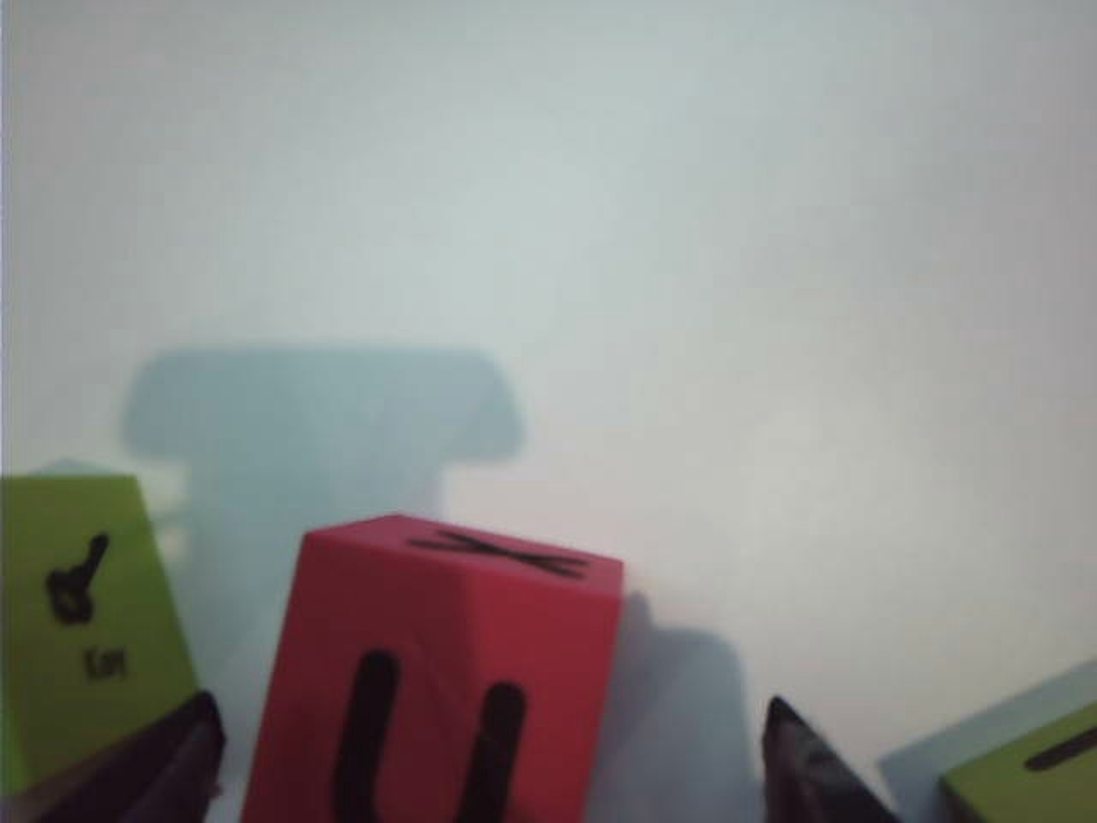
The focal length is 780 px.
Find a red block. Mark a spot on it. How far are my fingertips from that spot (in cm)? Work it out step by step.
Where the fingertips would meet: at (487, 725), depth ≈ 9.5 cm
Red block: at (439, 678), depth ≈ 10.9 cm
Forward = object depth - fingertip depth = 10.9 - 9.5 = 1.4 cm
Right of the fingertips ≈ -0.8 cm
Down from the fingertips ≈ -0.1 cm
Straight-line distance = √(forward² + right² + down²) = √(1.4² + (-0.8)² + (-0.1)²) = 1.6 cm
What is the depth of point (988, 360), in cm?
16.3
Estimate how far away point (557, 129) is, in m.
0.17
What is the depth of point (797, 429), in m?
0.17
